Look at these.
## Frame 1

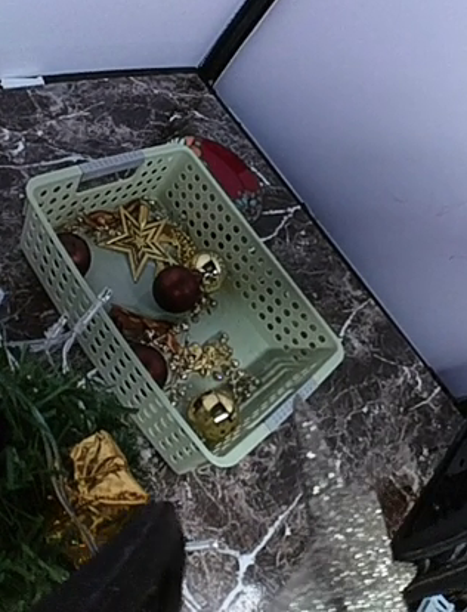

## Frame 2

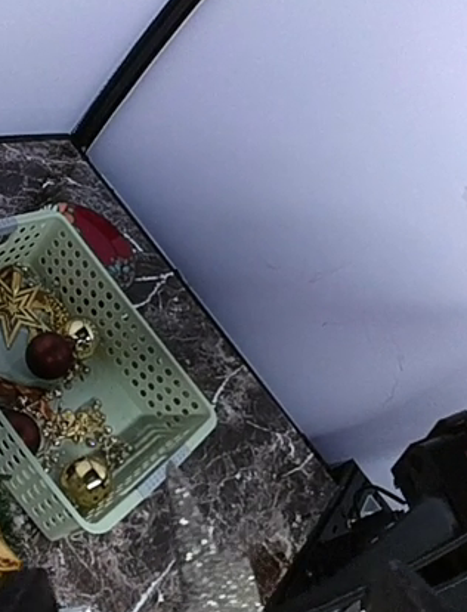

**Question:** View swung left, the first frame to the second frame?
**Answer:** no

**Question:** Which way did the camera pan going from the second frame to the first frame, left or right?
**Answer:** left

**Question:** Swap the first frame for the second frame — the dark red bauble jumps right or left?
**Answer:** left

